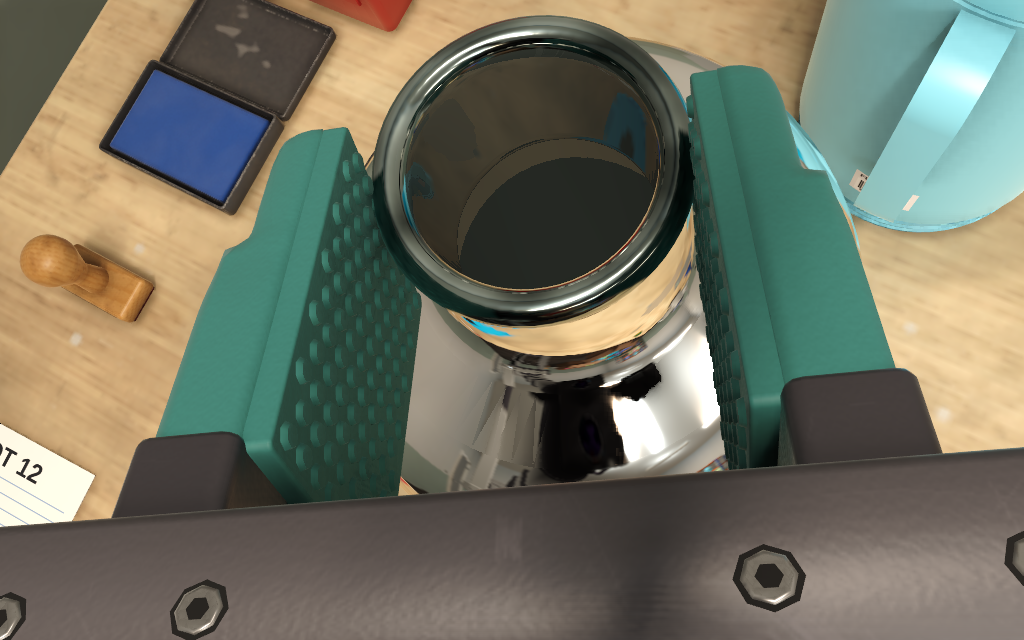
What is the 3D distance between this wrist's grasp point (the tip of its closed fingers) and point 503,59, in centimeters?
2.5

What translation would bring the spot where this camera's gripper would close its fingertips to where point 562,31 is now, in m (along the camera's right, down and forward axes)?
(0.003, -0.024, -0.004)

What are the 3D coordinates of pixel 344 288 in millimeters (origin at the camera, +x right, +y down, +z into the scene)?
(-21, -4, 110)

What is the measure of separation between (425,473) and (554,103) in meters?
0.073

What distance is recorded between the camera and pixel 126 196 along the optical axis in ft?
1.963

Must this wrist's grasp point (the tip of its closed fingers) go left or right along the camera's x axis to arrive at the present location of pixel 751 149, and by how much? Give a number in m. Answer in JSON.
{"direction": "right", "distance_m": 0.023}

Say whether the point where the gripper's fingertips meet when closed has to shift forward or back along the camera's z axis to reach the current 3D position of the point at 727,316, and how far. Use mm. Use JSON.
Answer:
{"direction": "back", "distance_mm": 37}

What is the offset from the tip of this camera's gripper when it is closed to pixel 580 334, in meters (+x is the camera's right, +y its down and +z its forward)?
(0.007, 0.020, 0.004)

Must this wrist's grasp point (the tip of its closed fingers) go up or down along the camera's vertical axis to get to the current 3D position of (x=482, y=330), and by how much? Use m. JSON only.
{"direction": "down", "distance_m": 0.019}

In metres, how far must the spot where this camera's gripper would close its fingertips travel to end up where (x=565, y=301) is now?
0.021

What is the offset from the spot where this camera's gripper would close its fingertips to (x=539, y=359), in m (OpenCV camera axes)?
(0.001, 0.024, 0.017)

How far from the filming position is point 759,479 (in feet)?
0.216

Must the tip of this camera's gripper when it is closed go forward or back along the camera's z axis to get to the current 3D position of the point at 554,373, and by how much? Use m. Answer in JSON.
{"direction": "forward", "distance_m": 0.019}

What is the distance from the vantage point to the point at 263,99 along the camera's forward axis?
0.592 metres

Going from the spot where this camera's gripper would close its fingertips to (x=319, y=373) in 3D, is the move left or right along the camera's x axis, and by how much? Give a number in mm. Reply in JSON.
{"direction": "left", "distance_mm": 26}

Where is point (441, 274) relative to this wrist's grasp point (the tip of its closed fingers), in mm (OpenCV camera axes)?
(-14, 11, -9)

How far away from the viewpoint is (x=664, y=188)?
0.387 ft

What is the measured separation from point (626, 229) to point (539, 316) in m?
0.214

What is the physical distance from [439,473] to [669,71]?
0.089 metres

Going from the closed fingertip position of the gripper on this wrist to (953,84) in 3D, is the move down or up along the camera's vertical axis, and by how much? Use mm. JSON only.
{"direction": "up", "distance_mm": 63}
